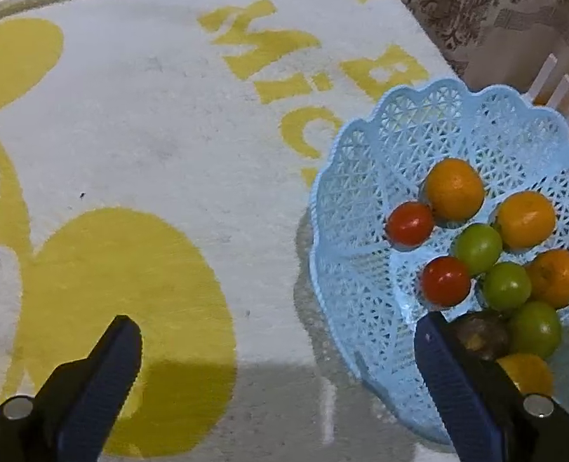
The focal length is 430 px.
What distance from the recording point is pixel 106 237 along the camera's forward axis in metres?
0.253

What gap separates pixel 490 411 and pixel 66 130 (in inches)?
12.22

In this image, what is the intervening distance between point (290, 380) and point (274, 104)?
18.2cm

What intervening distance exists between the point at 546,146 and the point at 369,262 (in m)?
0.145

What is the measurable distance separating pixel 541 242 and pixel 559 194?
0.035 metres

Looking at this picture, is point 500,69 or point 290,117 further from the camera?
point 500,69

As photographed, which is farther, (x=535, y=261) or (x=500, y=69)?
(x=500, y=69)

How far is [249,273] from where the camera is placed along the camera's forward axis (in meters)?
0.243

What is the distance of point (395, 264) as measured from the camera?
0.804ft

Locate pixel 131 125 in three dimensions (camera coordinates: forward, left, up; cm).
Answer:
(28.4, 10.8, 7.3)

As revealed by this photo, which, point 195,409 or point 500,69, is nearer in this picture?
point 195,409

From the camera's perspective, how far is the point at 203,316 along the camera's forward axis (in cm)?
23.4

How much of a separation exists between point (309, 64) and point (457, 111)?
0.377 ft

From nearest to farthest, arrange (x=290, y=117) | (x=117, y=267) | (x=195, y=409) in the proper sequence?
(x=195, y=409) → (x=117, y=267) → (x=290, y=117)

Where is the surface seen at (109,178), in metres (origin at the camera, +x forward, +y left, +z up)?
(0.268, 0.116, 0.034)

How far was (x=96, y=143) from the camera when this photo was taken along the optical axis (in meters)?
0.279

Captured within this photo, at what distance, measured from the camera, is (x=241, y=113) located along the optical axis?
0.287 metres

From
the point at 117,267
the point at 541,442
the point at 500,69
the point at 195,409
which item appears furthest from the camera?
the point at 500,69

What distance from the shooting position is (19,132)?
282mm

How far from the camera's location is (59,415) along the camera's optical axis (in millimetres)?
72

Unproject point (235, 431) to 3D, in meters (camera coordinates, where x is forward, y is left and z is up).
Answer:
(0.210, 0.025, -0.106)

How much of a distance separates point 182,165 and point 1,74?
0.215 m

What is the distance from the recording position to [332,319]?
182 mm
